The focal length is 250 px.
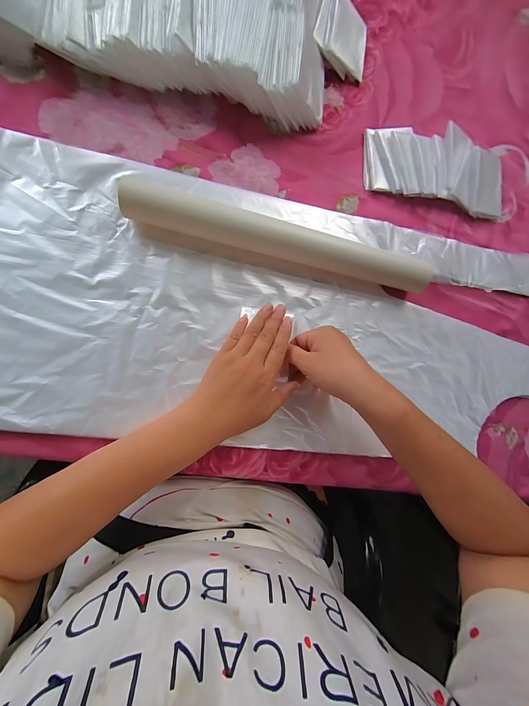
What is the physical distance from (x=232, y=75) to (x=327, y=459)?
0.453 meters

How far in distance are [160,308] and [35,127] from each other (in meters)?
0.230

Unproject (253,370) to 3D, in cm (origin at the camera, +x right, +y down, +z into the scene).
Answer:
(-1.1, 1.7, 24.8)

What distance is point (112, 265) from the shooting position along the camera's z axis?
0.277 metres

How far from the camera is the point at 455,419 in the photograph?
34.8 centimetres

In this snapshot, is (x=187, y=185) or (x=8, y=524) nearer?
(x=8, y=524)

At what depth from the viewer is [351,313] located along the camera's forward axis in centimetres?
32.8

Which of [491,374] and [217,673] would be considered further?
[491,374]

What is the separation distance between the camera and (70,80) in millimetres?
279

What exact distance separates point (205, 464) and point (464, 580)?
0.909ft

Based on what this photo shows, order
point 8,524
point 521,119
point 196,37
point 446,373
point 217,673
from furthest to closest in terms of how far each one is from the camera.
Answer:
1. point 521,119
2. point 446,373
3. point 196,37
4. point 8,524
5. point 217,673

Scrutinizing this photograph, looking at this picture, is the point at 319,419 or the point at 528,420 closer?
the point at 319,419

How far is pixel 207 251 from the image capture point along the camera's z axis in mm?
297

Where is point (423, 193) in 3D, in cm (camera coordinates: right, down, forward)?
(21.5, -21.6, 34.1)

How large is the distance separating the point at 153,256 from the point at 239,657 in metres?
0.342

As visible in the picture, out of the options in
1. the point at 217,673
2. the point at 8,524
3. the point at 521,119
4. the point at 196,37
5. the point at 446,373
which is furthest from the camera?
the point at 521,119

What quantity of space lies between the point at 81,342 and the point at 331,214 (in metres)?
0.334

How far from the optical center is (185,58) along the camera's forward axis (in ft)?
0.881

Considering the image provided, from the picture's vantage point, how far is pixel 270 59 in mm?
272

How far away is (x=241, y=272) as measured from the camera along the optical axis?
0.306 m

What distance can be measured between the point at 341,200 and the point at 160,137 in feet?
0.763

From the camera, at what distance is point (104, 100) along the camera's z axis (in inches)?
11.21

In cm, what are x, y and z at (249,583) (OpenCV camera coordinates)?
(-1.2, 18.0, 19.8)
